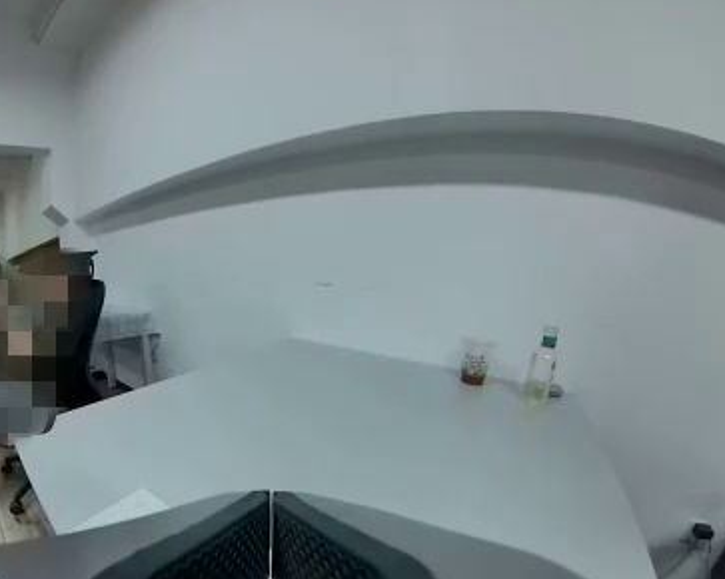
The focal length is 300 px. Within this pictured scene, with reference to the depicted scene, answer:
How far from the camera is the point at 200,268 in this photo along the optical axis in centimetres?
133.8

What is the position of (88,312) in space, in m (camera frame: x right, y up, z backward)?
(-1.090, -0.051, -0.904)

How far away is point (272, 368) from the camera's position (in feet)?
2.609

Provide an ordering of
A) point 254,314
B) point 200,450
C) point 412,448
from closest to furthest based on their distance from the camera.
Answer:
1. point 200,450
2. point 412,448
3. point 254,314

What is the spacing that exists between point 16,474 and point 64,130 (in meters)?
2.514

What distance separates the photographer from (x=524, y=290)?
0.864 m

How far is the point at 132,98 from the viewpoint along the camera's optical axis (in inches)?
50.28

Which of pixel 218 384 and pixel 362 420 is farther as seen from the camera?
pixel 218 384

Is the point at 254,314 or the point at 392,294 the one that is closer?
the point at 392,294

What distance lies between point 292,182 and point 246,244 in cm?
32.5

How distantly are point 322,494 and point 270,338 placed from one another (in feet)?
3.041

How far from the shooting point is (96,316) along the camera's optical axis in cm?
95.6

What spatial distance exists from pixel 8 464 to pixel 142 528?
1969 mm

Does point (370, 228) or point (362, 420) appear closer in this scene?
point (362, 420)

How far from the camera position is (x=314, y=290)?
1.112 meters

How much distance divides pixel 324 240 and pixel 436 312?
1.479 feet

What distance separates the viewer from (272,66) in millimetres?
959

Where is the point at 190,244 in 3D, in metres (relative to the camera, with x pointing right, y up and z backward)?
(-0.834, 0.253, -1.354)

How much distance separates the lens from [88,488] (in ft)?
0.769

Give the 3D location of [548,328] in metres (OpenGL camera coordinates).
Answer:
(0.455, -0.079, -0.727)

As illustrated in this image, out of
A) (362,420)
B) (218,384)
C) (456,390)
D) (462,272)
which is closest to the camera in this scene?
(362,420)

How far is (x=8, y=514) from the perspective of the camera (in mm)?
441

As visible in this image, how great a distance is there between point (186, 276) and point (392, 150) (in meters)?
1.122
